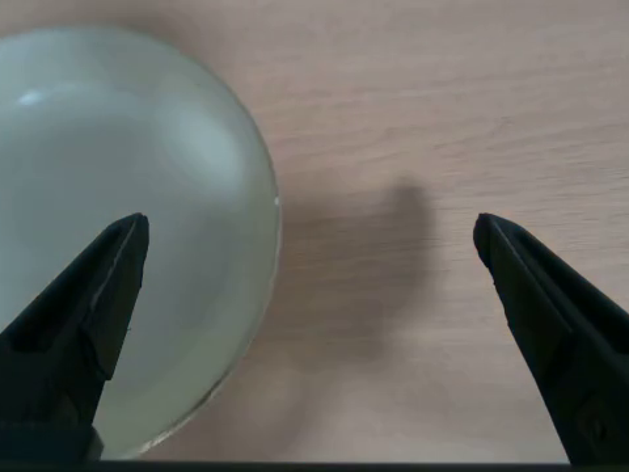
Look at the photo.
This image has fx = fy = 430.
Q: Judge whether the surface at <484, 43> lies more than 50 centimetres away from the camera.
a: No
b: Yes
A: a
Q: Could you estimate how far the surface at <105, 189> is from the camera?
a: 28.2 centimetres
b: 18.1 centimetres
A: b
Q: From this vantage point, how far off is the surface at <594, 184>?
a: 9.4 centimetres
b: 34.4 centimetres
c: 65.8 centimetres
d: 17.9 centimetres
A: d
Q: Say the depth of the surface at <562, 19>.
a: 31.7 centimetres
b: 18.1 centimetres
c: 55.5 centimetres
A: b
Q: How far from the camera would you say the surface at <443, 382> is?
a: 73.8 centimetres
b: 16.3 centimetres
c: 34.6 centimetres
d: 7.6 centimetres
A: b
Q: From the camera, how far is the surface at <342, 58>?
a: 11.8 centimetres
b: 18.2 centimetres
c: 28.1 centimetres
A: b
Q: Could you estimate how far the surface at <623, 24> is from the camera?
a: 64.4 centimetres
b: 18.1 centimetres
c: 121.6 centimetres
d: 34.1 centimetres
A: b
